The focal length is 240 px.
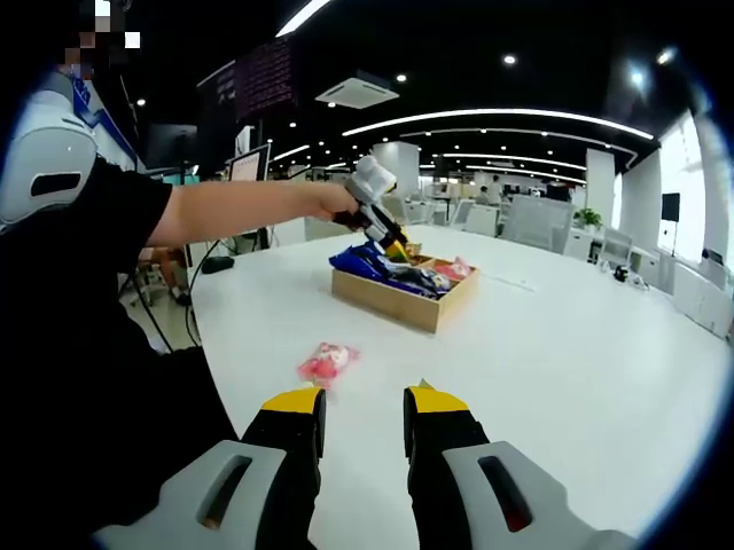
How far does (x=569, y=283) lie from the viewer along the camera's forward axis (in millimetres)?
482

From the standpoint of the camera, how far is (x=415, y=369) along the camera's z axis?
0.247 m

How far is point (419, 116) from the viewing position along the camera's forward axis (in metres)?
3.751

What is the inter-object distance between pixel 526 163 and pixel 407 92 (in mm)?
3494

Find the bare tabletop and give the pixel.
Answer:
(574, 344)

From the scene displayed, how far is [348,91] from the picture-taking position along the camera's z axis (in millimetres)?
2593

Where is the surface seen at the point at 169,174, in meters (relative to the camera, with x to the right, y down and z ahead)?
(-1.337, -0.709, 1.128)

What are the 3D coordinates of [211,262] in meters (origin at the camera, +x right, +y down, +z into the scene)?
(-0.411, -0.041, 0.555)

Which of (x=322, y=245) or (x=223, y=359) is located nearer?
(x=223, y=359)

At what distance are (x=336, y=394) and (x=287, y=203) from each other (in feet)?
1.002

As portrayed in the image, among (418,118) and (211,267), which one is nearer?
(211,267)

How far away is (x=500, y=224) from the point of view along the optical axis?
469.8cm

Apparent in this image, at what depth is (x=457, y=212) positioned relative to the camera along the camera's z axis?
7.833 feet

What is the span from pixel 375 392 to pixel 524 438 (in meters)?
0.151

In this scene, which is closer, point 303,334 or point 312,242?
point 303,334

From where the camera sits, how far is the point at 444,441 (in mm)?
61

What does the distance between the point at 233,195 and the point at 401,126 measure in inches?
217.76

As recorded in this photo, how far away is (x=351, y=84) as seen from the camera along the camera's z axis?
237.7 cm

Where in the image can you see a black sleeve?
[92,229]
